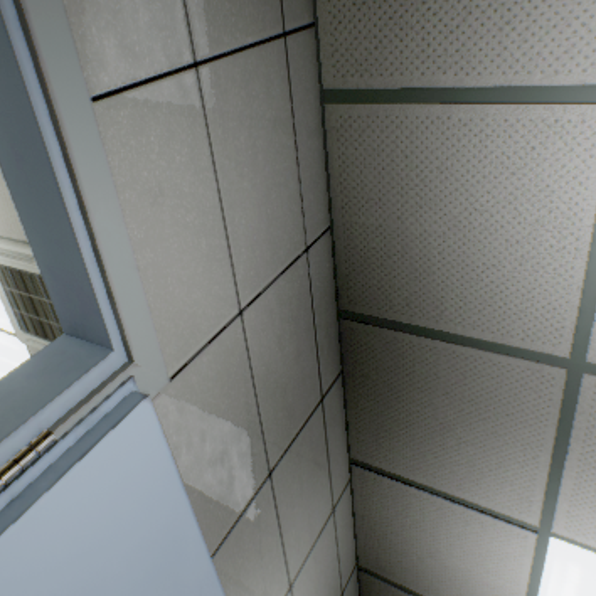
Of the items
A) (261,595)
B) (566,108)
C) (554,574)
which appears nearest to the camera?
(566,108)

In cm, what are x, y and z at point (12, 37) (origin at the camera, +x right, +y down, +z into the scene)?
(-54, -49, 96)

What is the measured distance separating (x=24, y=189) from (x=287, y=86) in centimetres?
101

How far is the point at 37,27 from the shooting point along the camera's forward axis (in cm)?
98

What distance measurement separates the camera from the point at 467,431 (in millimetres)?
2586

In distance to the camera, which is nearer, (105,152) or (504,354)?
(105,152)

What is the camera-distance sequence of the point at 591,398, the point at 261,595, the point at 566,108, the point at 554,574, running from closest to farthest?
the point at 566,108, the point at 591,398, the point at 261,595, the point at 554,574

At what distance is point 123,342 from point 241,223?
593 mm

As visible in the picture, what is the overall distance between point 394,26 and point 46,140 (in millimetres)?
1259

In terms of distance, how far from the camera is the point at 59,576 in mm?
1184

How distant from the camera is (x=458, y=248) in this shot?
6.94 feet

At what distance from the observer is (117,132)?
4.02 ft

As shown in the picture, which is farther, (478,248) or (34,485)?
(478,248)

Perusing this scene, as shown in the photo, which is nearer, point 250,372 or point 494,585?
point 250,372

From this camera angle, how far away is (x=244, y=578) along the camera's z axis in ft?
7.44

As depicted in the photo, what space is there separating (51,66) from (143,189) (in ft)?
1.26

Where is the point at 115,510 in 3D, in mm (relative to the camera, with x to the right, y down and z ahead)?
(-450, 516, 1306)

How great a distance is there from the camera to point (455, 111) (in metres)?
1.85

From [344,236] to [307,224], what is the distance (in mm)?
235

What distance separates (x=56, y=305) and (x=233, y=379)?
71cm

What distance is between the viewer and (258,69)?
168cm

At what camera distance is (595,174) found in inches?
69.4

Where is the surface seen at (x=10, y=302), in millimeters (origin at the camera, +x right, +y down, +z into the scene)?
(-2273, 27, 4078)
